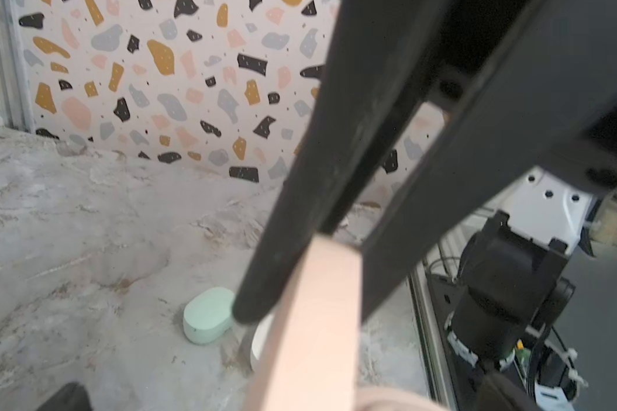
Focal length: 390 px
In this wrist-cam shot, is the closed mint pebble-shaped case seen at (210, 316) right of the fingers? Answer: no
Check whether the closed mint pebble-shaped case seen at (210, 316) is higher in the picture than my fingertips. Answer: Yes.
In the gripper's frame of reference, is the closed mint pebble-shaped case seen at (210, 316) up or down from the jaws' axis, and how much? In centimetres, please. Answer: Move 19.4 cm down.
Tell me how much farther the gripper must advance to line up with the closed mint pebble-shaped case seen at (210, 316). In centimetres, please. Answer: That'd be 22.8 cm.
